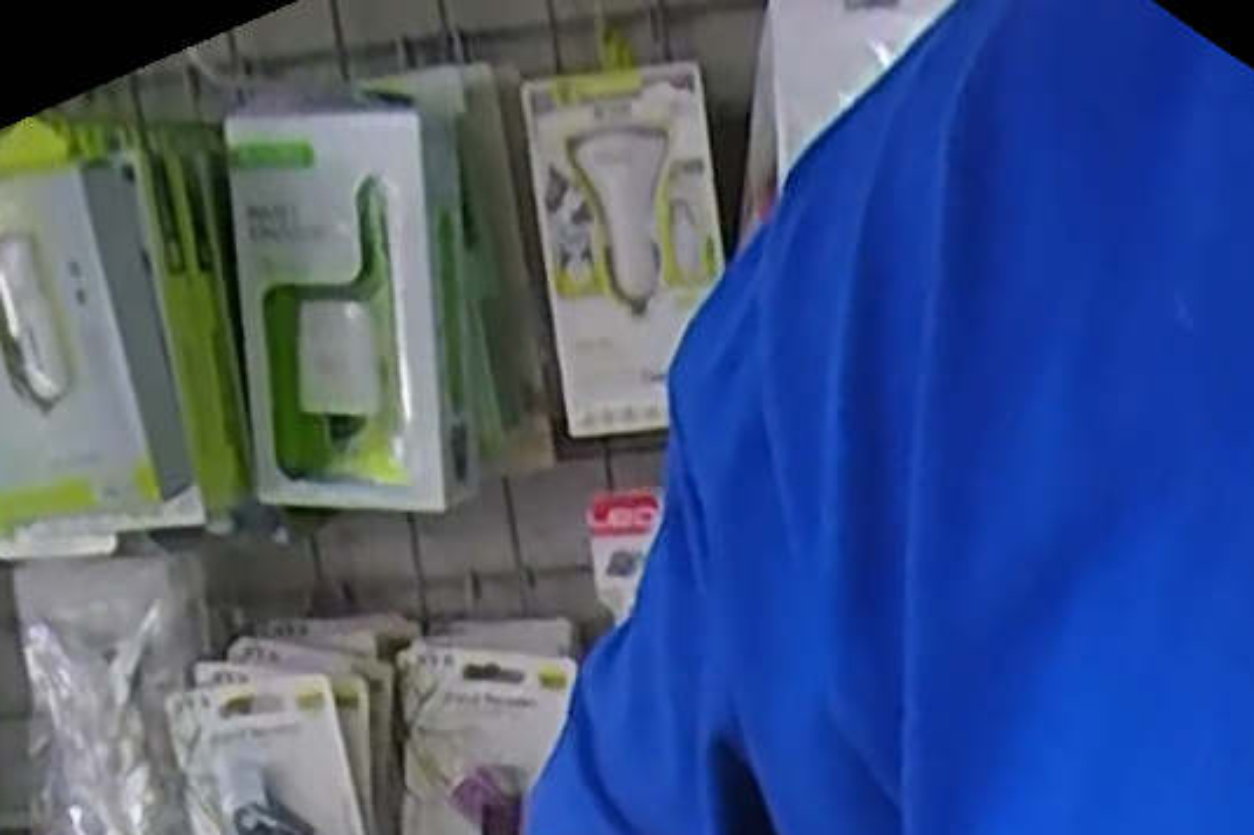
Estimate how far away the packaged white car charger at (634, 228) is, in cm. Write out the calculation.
Endpoints: (606, 71), (654, 432)
Real size ≈ 15.4 cm
Size in pixels = √((654 - 606)² + (432 - 71)²) = 364 px
Focal length ≈ 1720 px
Depth = focal length × real size / size in pixels = 1720 × 15.4 / 364 = 72.8 cm
